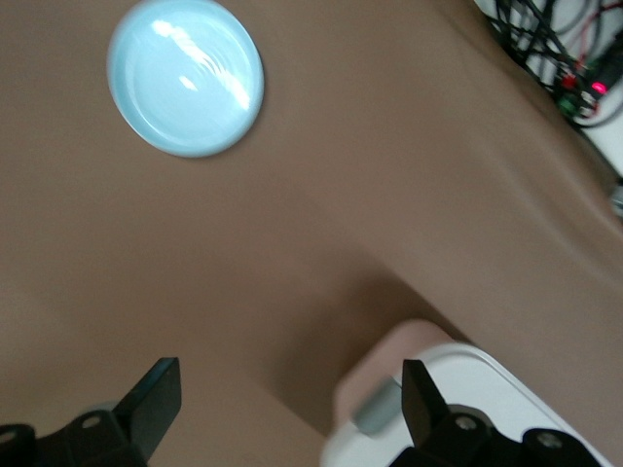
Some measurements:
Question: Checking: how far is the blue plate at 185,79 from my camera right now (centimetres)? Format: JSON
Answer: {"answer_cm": 47.1}

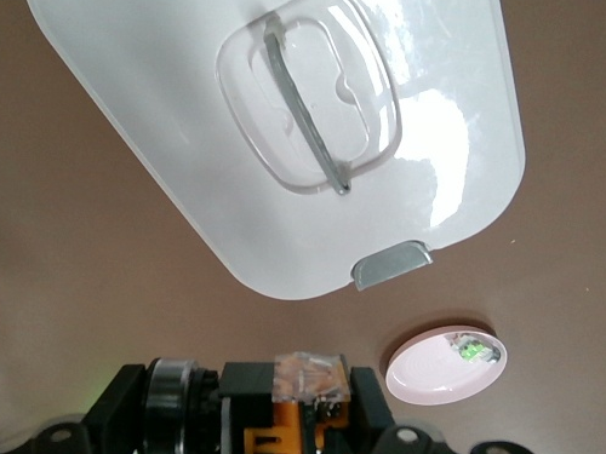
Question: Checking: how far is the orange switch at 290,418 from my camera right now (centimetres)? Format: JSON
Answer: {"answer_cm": 13.7}

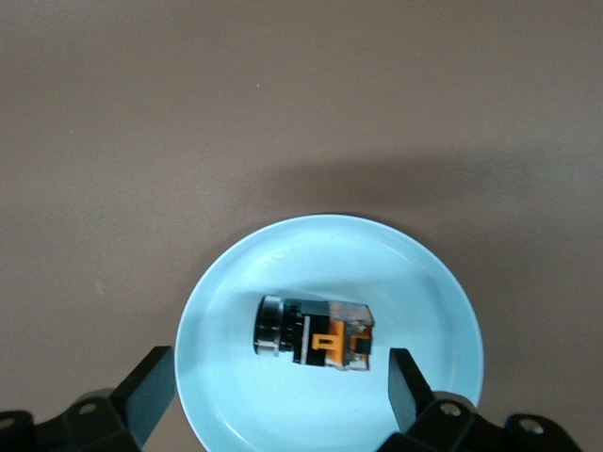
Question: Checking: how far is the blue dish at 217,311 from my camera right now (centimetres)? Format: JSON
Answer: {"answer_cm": 22.9}

